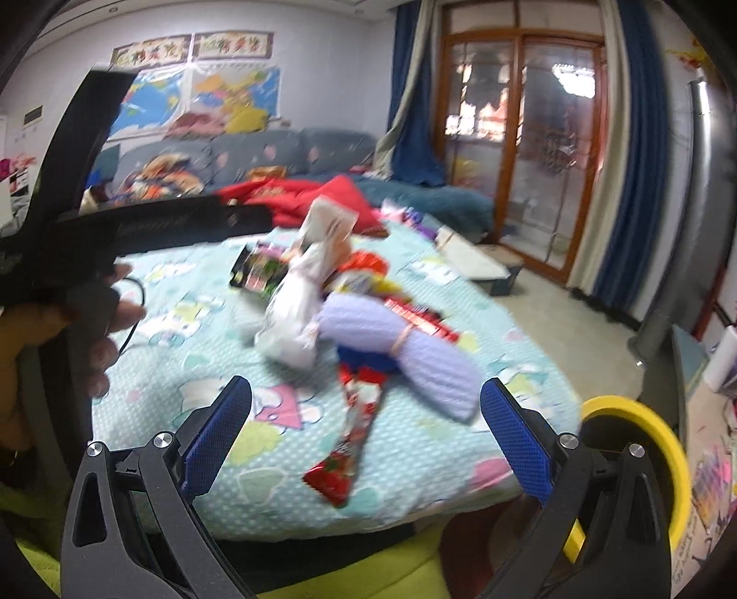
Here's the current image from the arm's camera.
Need depth of the surface at (259, 342) from the camera.
Options: 0.23 metres | 0.12 metres
0.23 metres
For this image, determine the depth of the red wrapper @ (353, 443).
Options: 0.28 metres | 0.07 metres | 0.11 metres | 0.18 metres
0.18 metres
camera to the surface at (541, 116) distance pls
Options: 0.67 metres | 1.05 metres | 0.42 metres | 1.65 metres
1.65 metres
How far into the scene is the surface at (310, 139), counting from the camera?
Options: 4.89 metres | 2.53 metres
2.53 metres
